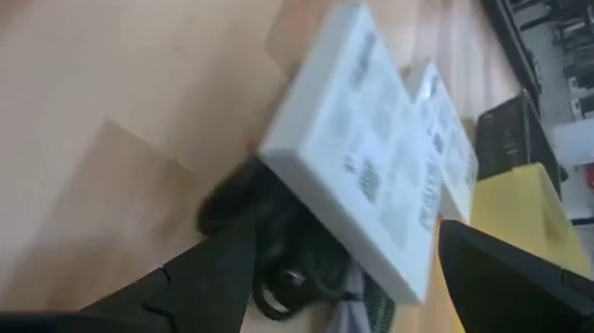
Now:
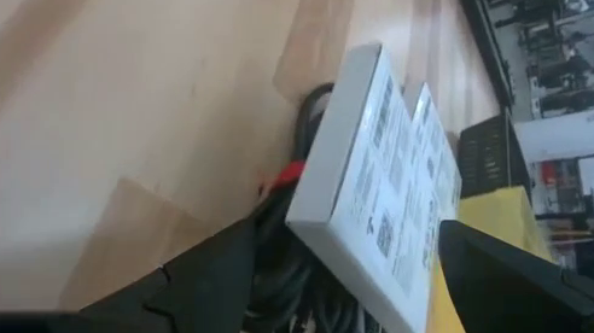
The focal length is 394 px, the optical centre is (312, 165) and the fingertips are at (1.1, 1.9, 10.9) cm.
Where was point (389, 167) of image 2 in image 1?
[371, 115]
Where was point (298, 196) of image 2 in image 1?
[273, 133]
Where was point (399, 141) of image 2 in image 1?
[385, 94]
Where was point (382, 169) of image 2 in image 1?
[362, 114]
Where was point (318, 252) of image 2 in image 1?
[294, 188]
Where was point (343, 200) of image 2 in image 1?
[316, 134]
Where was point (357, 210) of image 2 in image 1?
[331, 145]
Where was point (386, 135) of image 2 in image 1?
[367, 84]
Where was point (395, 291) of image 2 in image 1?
[385, 241]
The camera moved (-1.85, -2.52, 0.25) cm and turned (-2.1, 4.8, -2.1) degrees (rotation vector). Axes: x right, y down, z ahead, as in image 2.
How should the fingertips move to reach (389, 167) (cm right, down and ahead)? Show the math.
In image 1: (371, 115)
Lens distortion: small
Corrected for the turn = (371, 115) rotated by (2.1, -4.8, 2.1) degrees = (340, 102)
Disparity in y = 102 - 167 = -65 px
Pixels from centre = 102 - 165 = -63 px
Depth = (focal length * move down - pixels from centre * move ahead) / disparity = (394 * (-2.52) - (-63) * 0.25) / (-65) = (-992.88 - (-15.75)) / (-65) = -977.13 / (-65) = 15.0 cm
Right of the camera = (x - centre x) * depth / focal length = (389 - 312) * 15.0 / 394 = 2.9 cm
Down from the camera = (y - centre y) * depth / focal length = (167 - 165) * 15.0 / 394 = 0.1 cm
From the fingertips = (right, down, depth) - fingertips = (2.9, 0.1, 15.0) - (1.1, 1.9, 10.9) = (1.8, -1.8, 4.1) cm
If I closed now, would that point be between the fingertips? no
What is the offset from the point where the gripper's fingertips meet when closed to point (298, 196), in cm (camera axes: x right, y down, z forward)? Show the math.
In image 1: (273, 133)
Lens distortion: small
Corrected for the turn = (273, 133) rotated by (2.1, -4.8, 2.1) degrees = (241, 116)
Disparity in y = 116 - 196 = -80 px
Pixels from centre = 116 - 165 = -49 px
Depth = (focal length * move down - pixels from centre * move ahead) / disparity = (394 * (-2.52) - (-49) * 0.25) / (-80) = (-992.88 - (-12.25)) / (-80) = -980.63 / (-80) = 12.3 cm
Right of the camera = (x - centre x) * depth / focal length = (298 - 312) * 12.3 / 394 = -0.4 cm
Down from the camera = (y - centre y) * depth / focal length = (196 - 165) * 12.3 / 394 = 1.0 cm
From the fingertips = (right, down, depth) - fingertips = (-0.4, 1.0, 12.3) - (1.1, 1.9, 10.9) = (-1.5, -0.9, 1.4) cm
If I closed now, would that point be between the fingertips? no
